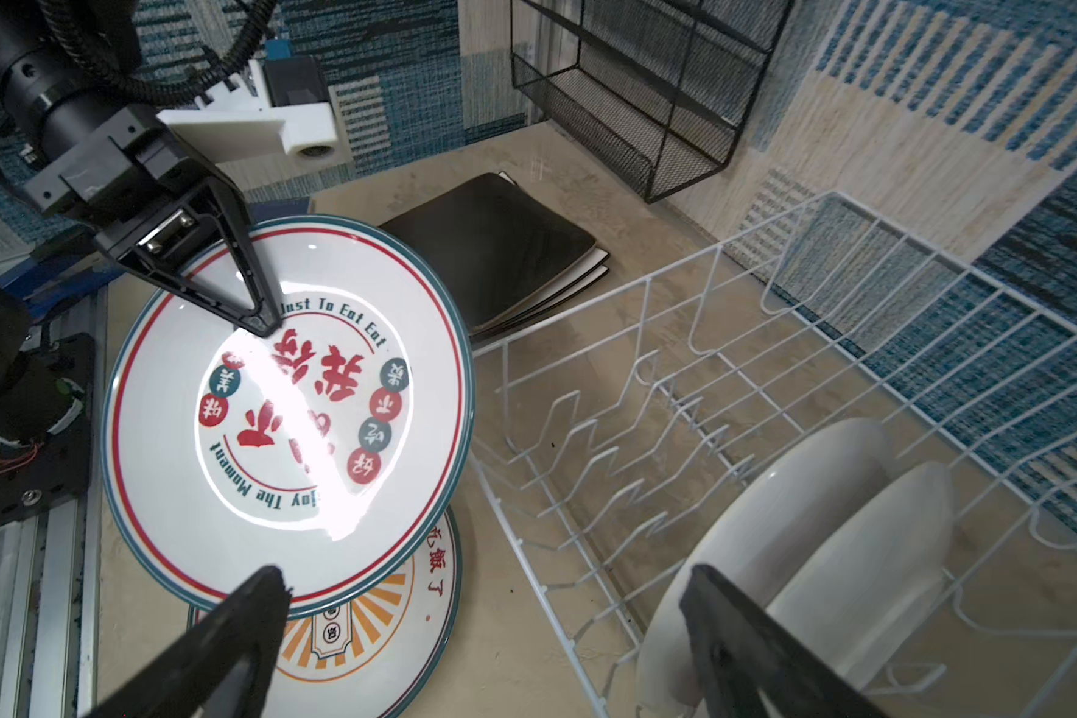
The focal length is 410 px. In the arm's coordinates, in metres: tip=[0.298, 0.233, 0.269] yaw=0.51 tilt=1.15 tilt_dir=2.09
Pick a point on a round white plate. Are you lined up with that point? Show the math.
Round white plate: at (287, 447)
Spot straight below the gripper: (482, 678)
Gap right in the image ≈ -0.108 m
Gap up in the image ≈ 0.089 m
Image right, in the arm's axes = (cos(yaw), sin(yaw)) = (cos(0.51), sin(0.51)) = (0.873, 0.488)
Image up, in the arm's axes = (-sin(yaw), cos(yaw)) = (-0.488, 0.873)
Move = gap right × image right + gap up × image up = -0.108 × (0.873, 0.488) + 0.089 × (-0.488, 0.873) = (-0.138, 0.025) m
New position = tip + move = (0.298, 0.233) + (-0.138, 0.025) = (0.160, 0.258) m
Distance to move = √((-0.138)² + 0.025²) = 0.140 m
Lined up (within 0.02 m)? 0.140 ≥ 0.02, so no
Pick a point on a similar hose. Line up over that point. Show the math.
Similar hose: at (218, 72)
Spot straight below the gripper: (482, 678)
Gap right in the image ≈ -0.144 m
Gap up in the image ≈ 0.236 m
Image right, in the arm's axes = (cos(yaw), sin(yaw)) = (cos(0.51), sin(0.51)) = (0.873, 0.488)
Image up, in the arm's axes = (-sin(yaw), cos(yaw)) = (-0.488, 0.873)
Move = gap right × image right + gap up × image up = -0.144 × (0.873, 0.488) + 0.236 × (-0.488, 0.873) = (-0.241, 0.136) m
New position = tip + move = (0.298, 0.233) + (-0.241, 0.136) = (0.057, 0.369) m
Distance to move = √((-0.241)² + 0.136²) = 0.277 m
Lined up already (within 0.02 m)? 0.277 ≥ 0.02, so no
